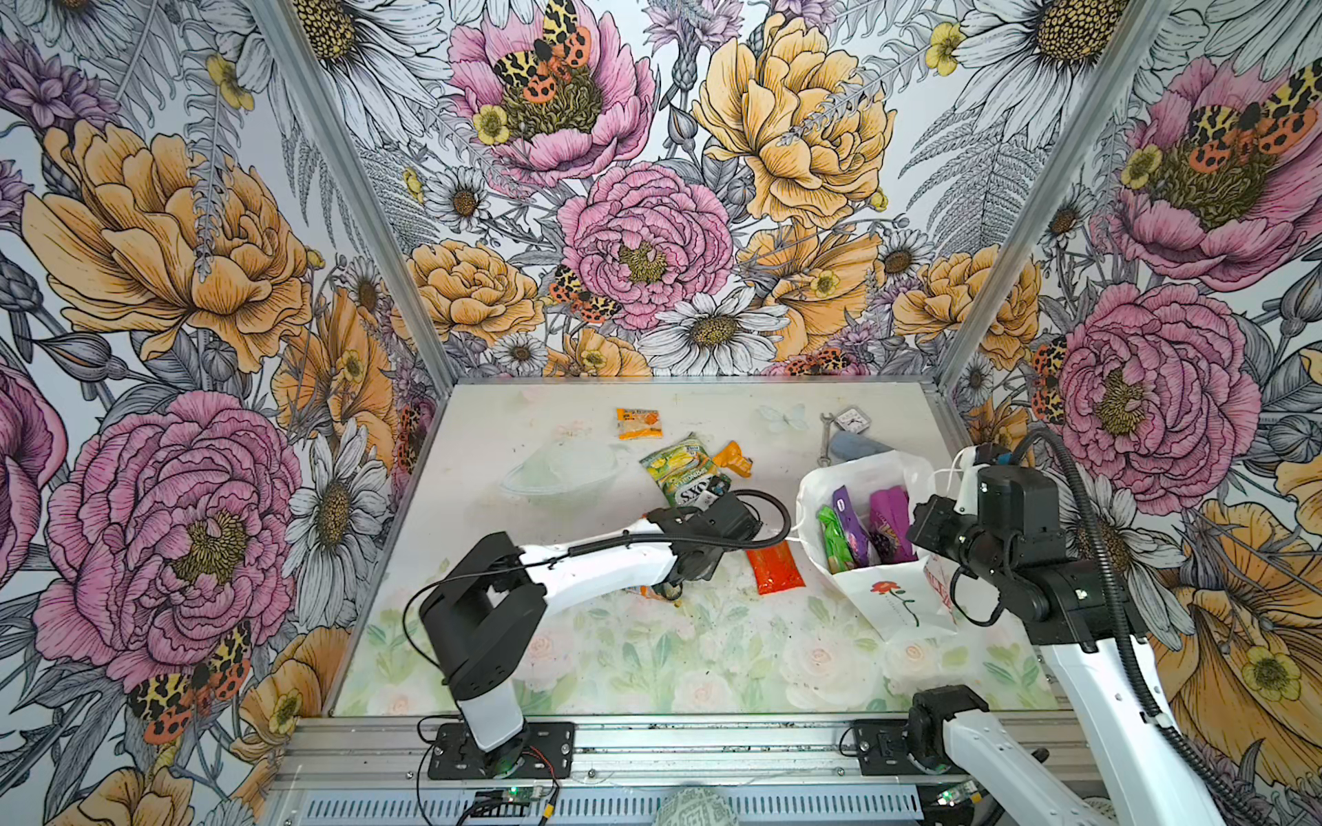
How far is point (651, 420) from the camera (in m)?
1.131
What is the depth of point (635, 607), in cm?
89.3
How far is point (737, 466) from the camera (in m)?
1.061
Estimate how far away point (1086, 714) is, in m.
0.441
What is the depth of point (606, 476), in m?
1.068
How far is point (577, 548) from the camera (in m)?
0.521
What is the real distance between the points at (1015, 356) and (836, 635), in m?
0.657
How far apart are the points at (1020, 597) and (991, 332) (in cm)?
82.2
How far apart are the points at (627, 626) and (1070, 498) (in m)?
0.788
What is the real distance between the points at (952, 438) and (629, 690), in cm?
86.1
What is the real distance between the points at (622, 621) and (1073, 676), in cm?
61.5
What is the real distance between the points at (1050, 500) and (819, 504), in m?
0.378
